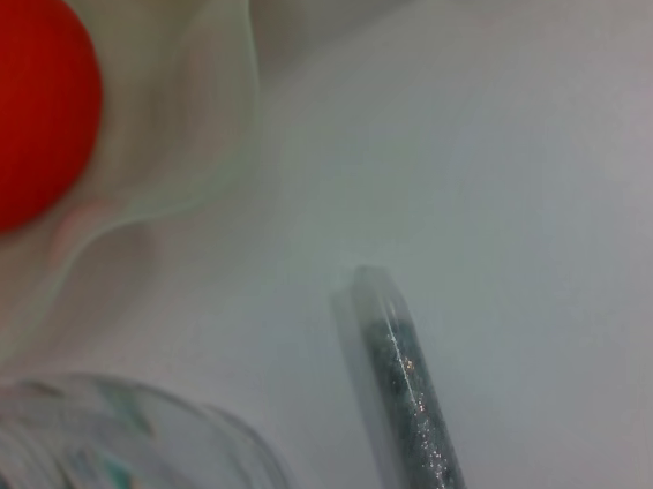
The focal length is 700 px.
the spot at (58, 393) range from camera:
0.203 metres
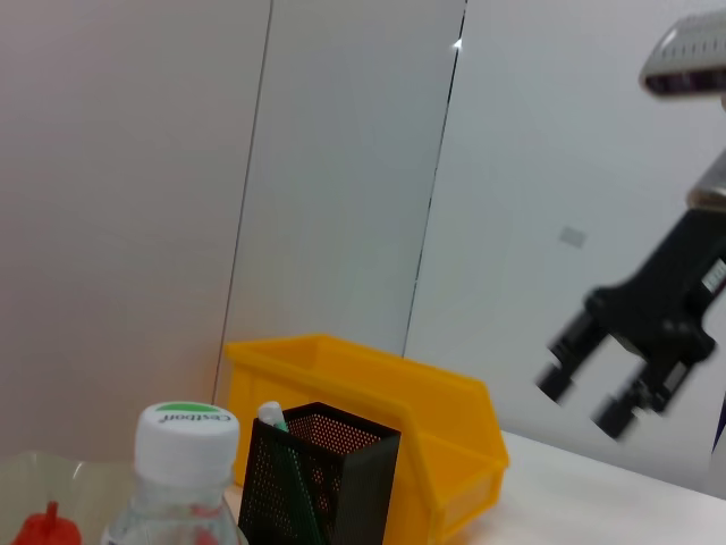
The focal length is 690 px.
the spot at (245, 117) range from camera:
0.584 metres
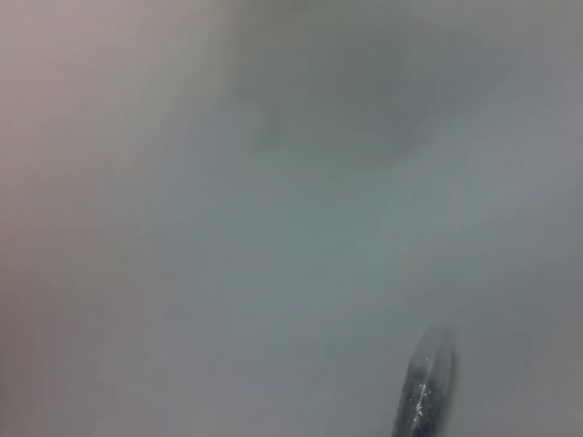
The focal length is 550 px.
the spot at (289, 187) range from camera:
0.223 metres
